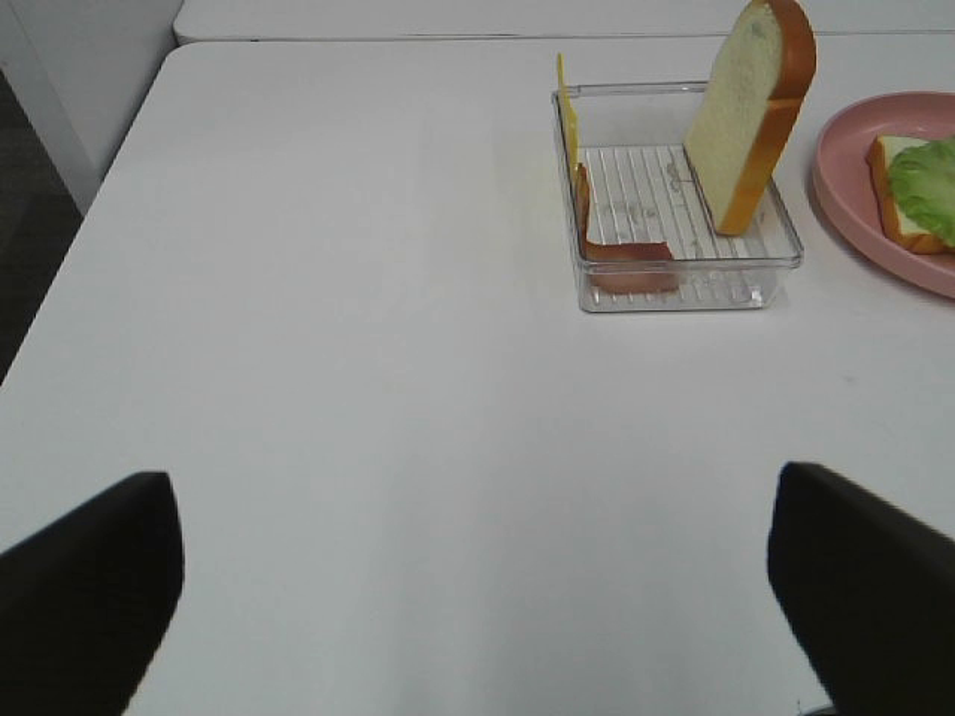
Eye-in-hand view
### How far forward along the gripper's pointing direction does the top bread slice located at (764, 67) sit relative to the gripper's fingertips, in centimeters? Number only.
37

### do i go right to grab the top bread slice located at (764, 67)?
Yes.

